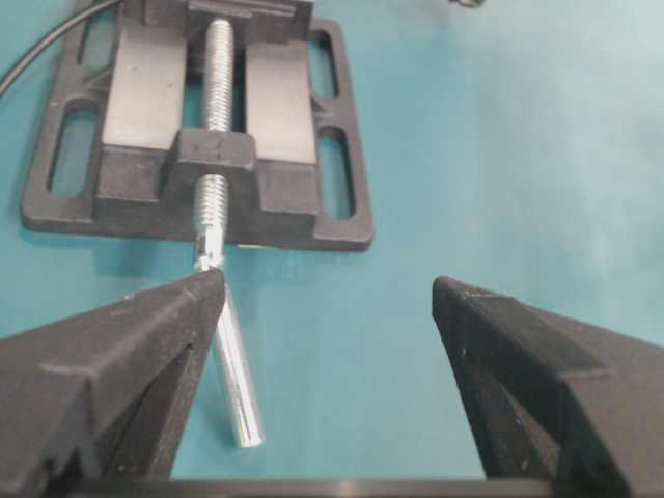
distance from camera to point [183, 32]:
36.5 cm
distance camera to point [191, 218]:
30.0 cm
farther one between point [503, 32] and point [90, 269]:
point [503, 32]
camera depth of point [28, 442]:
8.8 cm
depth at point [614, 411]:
9.0 cm
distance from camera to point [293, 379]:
28.2 cm
